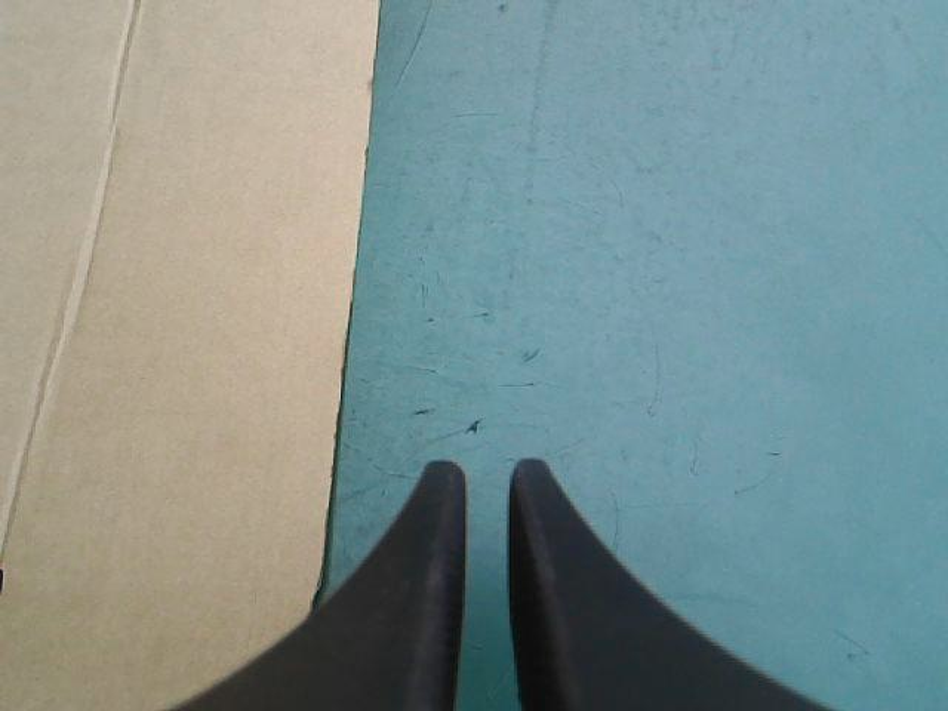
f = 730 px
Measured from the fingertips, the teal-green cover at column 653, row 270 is 17.0 cm away.
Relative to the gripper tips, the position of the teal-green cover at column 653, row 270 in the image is higher.
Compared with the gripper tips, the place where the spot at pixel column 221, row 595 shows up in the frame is lower.
